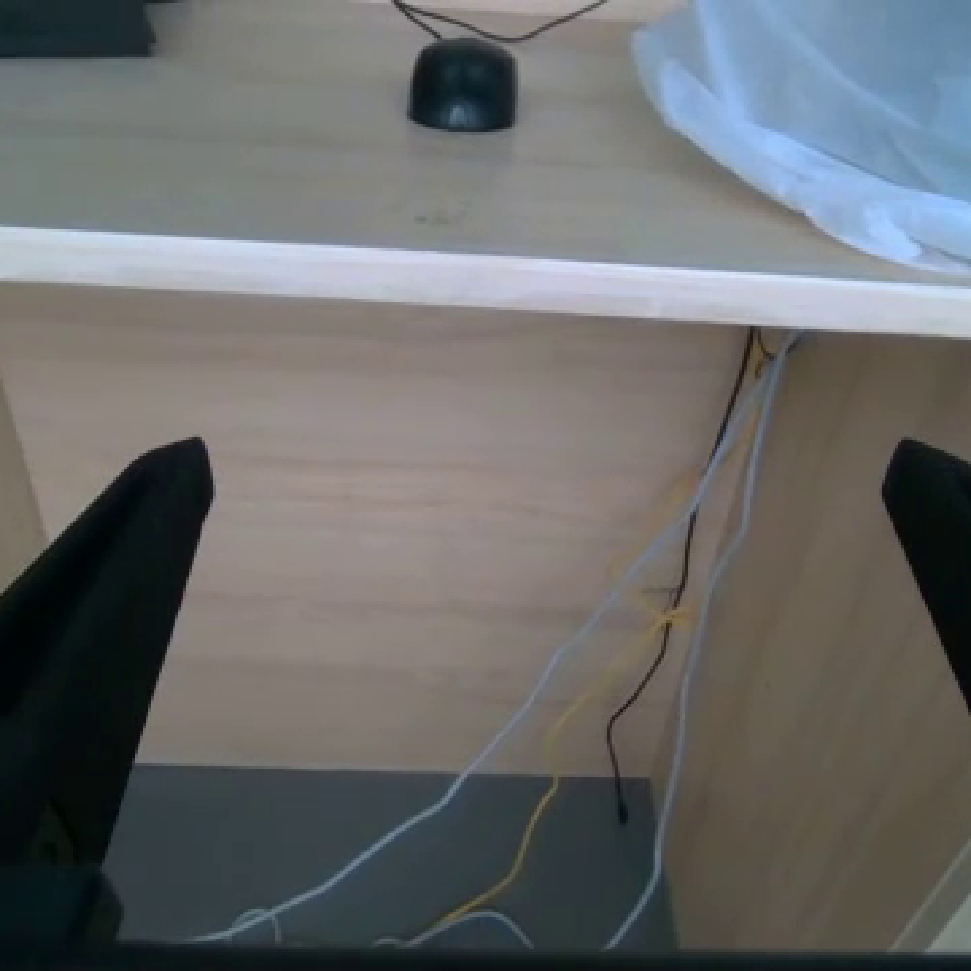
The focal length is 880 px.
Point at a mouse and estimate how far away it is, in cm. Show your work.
Pixel: (465, 68)
Opposite edges: (411, 84), (516, 84)
Size in pixels = 516 - 411 = 105 px
True size ≈ 4.9 cm
Distance from the camera = focal length × true size / size in pixels = 880 × 4.9 / 105 = 41.1 cm
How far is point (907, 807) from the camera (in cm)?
60.9
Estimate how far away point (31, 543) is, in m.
0.936
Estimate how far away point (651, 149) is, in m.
0.392
